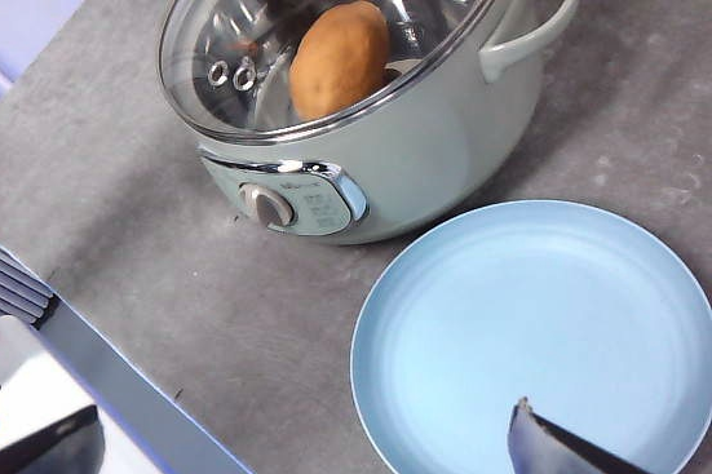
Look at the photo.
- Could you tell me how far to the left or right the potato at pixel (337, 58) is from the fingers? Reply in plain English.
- 2.0 cm right, approximately.
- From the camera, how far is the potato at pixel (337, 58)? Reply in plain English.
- That's 38.5 cm.
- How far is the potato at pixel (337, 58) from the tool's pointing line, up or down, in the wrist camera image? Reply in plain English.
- That's 8.7 cm up, gripper frame.
